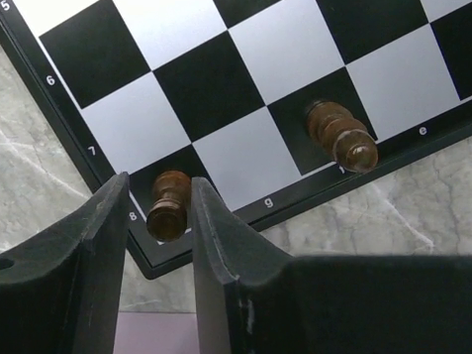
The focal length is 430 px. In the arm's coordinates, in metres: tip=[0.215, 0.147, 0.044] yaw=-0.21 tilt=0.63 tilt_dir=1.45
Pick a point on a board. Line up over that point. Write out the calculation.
Board: at (197, 12)
Spot straight below the gripper: (162, 171)
Gap right in the image: about 0.012 m
Gap up in the image: about 0.058 m
Image right, in the arm's axes = (cos(yaw), sin(yaw)) = (cos(-0.21), sin(-0.21)) = (0.978, -0.208)
Image up, in the arm's axes = (-sin(yaw), cos(yaw)) = (0.208, 0.978)
Move = gap right * image right + gap up * image up = 0.012 * (0.978, -0.208) + 0.058 * (0.208, 0.978) = (0.024, 0.054) m
New position = tip + move = (0.215, 0.147) + (0.024, 0.054) = (0.239, 0.201) m
Distance to move = sqrt(0.024^2 + 0.054^2) = 0.059 m
Lined up already (within 0.02 m)? 0.059 >= 0.02, so no
